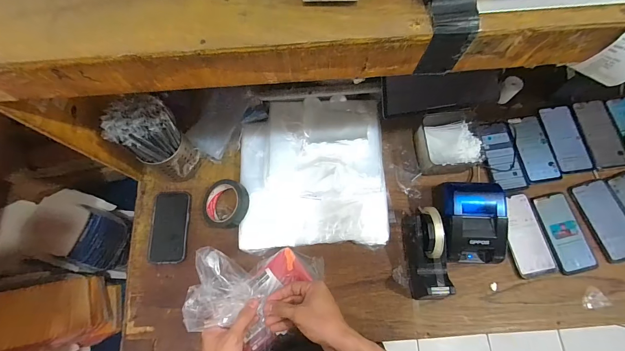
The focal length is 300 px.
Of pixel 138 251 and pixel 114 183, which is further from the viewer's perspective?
pixel 114 183

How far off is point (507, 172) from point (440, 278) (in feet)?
1.034

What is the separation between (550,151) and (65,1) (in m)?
0.897

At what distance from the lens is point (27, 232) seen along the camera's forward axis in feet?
4.013

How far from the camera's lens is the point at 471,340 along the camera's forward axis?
1309 mm

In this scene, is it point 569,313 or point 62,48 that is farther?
point 569,313

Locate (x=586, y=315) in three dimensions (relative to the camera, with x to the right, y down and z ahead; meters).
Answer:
(0.543, 0.277, 0.593)

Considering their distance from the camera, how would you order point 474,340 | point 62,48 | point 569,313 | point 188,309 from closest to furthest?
point 62,48 < point 188,309 < point 569,313 < point 474,340

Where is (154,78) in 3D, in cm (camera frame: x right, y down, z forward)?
(-17.9, -11.0, 33.9)

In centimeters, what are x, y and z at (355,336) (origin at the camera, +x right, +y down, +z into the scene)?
(6.0, 22.9, 42.5)

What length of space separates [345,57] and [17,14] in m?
0.351

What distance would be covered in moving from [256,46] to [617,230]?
0.809m

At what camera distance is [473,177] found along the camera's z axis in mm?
685

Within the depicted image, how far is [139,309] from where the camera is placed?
1.953ft

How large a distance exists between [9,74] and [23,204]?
4.575 feet

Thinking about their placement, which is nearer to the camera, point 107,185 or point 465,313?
point 465,313

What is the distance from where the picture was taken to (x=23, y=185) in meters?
1.269

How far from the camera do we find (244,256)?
634mm

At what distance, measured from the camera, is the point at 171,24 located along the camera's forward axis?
12.20 inches

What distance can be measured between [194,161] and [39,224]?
1.135 metres

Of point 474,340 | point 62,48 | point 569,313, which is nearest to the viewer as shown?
point 62,48

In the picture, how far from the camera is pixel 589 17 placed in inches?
12.06

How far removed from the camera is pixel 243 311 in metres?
0.472
